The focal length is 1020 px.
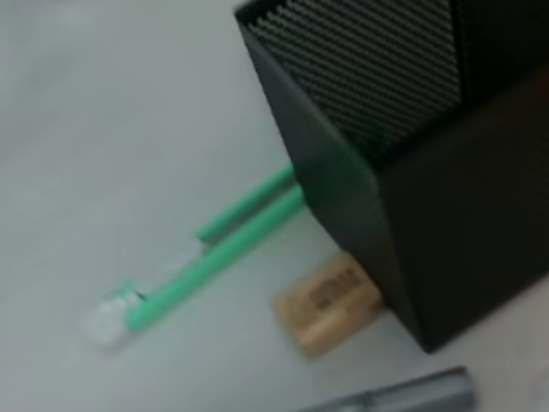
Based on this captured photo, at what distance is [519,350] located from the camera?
32.4 cm

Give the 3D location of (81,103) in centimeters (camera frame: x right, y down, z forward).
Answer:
(-8.0, -4.3, 42.0)

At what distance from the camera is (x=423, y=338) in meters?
0.319

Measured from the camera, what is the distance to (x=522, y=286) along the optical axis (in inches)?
12.94

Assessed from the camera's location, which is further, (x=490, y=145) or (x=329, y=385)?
(x=329, y=385)

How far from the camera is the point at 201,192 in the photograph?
383mm

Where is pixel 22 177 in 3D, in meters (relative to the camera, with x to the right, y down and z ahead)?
(-0.102, -0.012, 0.407)

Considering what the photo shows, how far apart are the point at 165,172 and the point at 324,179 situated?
0.349 ft

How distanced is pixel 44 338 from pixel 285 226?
9.6 centimetres

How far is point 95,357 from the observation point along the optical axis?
35.6 cm

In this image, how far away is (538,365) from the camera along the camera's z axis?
320 millimetres

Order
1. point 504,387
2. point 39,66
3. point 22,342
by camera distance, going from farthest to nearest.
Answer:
point 39,66 → point 22,342 → point 504,387

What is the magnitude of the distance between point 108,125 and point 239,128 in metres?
0.057

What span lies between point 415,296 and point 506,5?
8.7 cm

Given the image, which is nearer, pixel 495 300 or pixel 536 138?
pixel 536 138

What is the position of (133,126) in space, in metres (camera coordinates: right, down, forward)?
(-0.057, -0.032, 0.407)

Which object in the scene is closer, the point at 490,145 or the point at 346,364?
the point at 490,145

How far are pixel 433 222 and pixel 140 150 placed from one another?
0.162 meters

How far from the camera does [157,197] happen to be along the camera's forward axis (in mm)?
386

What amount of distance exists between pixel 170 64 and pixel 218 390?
0.147 m

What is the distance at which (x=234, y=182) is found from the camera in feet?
1.251

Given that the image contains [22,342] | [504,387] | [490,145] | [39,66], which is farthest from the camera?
[39,66]

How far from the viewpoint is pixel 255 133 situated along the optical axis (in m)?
0.391
